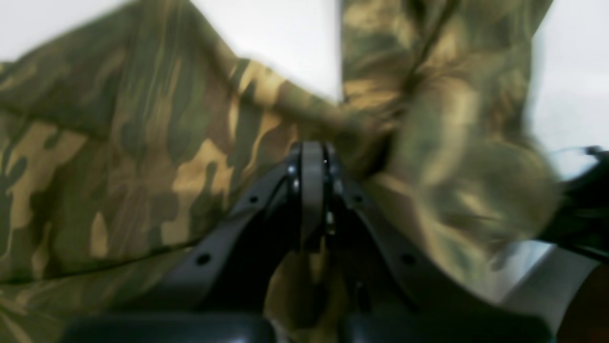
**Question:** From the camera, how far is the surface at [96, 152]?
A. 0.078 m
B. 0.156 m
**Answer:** B

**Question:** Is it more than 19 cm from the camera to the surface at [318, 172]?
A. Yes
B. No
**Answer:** B

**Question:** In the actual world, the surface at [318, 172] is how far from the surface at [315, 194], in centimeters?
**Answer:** 0.9 cm

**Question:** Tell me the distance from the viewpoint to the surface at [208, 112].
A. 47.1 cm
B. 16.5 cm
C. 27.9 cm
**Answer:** B

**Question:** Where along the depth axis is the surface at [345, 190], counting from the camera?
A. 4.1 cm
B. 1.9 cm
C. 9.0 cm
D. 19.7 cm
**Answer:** C

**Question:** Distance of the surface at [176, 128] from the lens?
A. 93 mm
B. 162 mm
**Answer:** B

